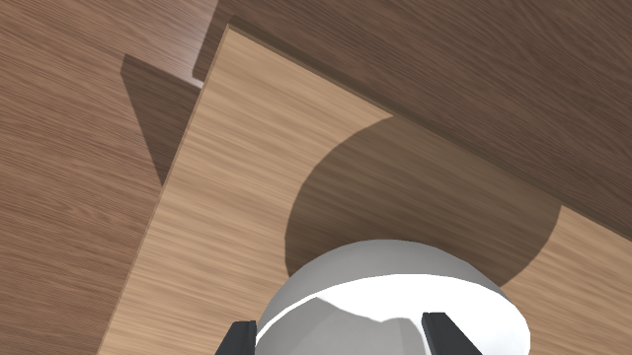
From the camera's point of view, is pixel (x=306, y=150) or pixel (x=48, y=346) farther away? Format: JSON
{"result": "pixel (x=48, y=346)"}
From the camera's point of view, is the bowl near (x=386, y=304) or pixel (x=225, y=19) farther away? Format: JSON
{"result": "pixel (x=225, y=19)"}
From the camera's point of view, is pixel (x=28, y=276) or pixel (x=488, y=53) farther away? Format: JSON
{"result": "pixel (x=28, y=276)"}
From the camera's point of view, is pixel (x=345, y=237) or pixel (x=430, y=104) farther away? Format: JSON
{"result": "pixel (x=430, y=104)"}
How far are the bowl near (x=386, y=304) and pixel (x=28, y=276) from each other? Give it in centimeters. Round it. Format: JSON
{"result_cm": 151}
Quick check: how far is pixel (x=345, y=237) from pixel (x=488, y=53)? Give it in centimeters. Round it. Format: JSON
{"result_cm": 88}
